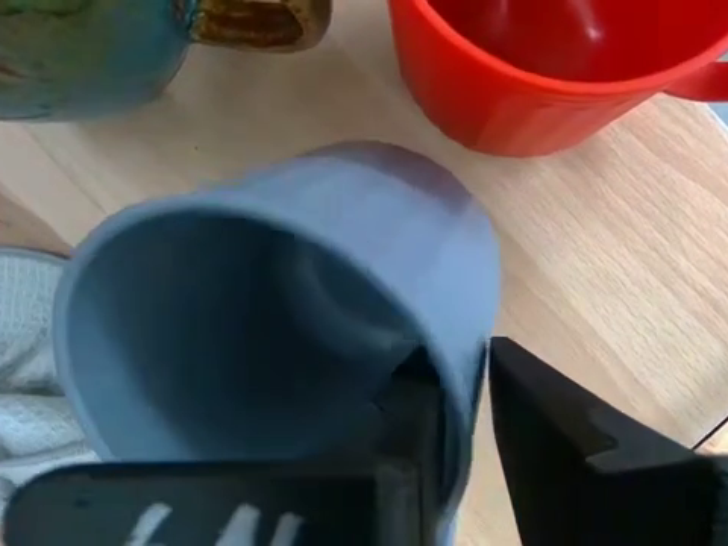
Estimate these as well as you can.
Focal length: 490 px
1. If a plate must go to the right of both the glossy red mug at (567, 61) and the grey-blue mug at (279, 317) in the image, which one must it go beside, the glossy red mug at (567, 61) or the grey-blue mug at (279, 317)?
The glossy red mug
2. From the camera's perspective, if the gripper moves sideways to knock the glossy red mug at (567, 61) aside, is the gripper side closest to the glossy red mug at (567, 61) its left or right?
Right
